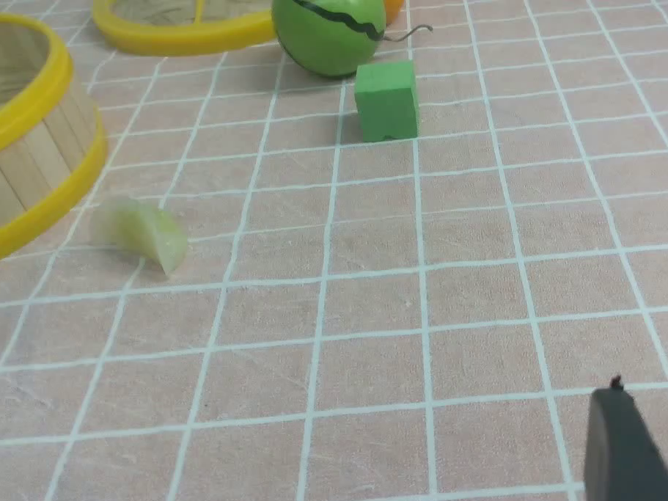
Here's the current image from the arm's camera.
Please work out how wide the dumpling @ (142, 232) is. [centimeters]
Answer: 3 cm
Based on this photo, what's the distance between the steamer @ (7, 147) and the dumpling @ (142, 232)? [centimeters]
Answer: 8 cm
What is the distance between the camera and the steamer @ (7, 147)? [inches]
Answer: 14 in
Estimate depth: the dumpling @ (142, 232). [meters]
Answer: 0.34 m
